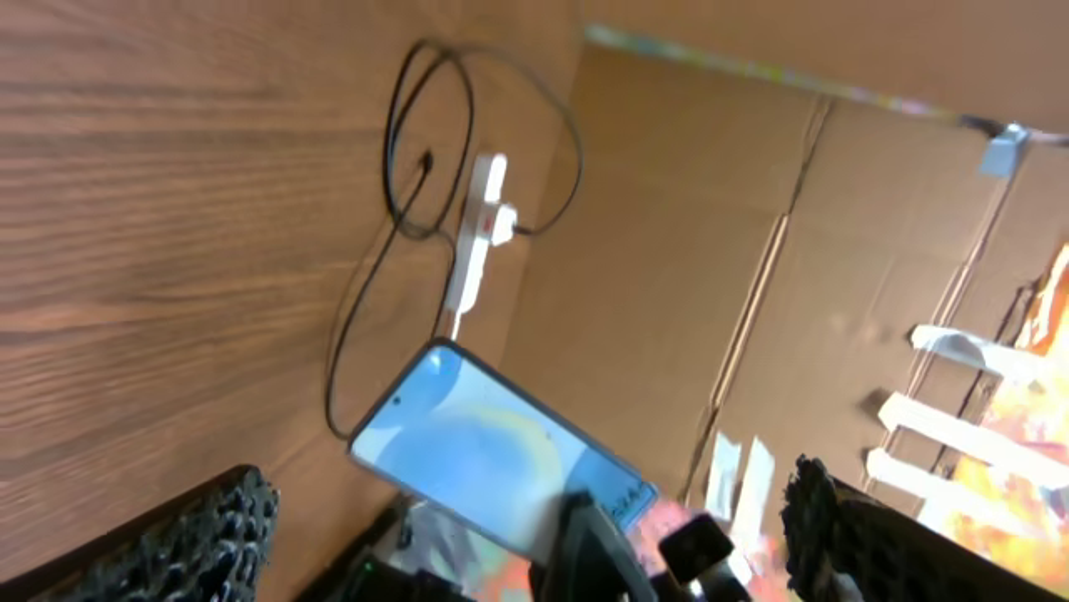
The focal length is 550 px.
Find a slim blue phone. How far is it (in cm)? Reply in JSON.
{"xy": [458, 437], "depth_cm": 27.0}
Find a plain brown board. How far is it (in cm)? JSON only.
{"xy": [643, 265], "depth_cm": 106.2}
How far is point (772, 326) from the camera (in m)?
1.029
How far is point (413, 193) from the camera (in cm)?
52.0
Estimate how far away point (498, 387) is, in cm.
26.8
